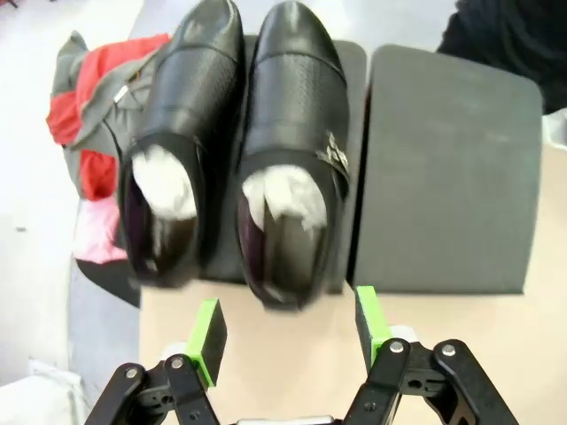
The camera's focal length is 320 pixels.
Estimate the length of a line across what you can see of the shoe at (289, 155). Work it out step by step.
Actual size ≈ 7.3 cm
Edge pixels: (242, 151), (345, 160)
Apparent size = sqrt((345 - 242)^2 + (160 - 151)^2) = 103 px
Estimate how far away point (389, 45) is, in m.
0.28
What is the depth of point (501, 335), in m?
0.35
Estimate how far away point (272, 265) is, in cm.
20.6
